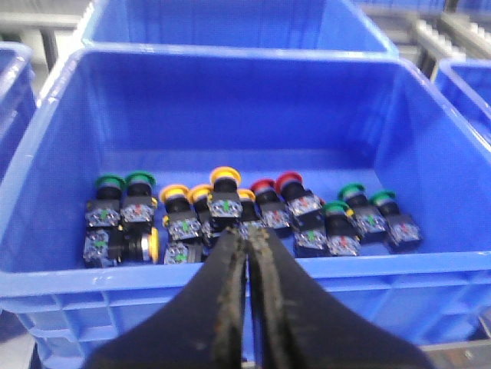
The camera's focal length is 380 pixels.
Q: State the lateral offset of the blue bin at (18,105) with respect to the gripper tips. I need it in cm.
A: Something like 23 cm to the left.
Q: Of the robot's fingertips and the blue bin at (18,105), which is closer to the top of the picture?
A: The blue bin at (18,105) is nearer the top of the picture than the robot's fingertips.
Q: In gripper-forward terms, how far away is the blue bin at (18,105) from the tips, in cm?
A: The blue bin at (18,105): 30 cm.
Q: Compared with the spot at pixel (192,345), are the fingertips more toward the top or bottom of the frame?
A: The fingertips are nearer the top of the frame than the spot at pixel (192,345).
